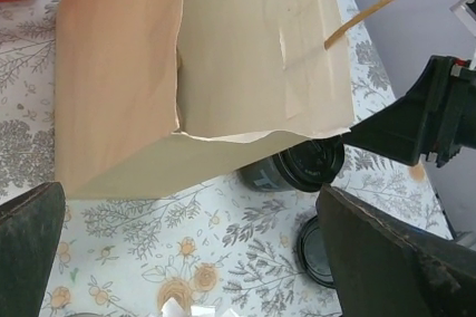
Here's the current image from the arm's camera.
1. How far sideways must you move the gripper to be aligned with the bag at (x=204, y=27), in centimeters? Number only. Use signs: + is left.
-0.8
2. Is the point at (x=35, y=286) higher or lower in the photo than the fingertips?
lower
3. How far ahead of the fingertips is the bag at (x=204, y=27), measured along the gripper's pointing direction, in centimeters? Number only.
26.4
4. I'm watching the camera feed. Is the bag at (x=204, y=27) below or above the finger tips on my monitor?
above
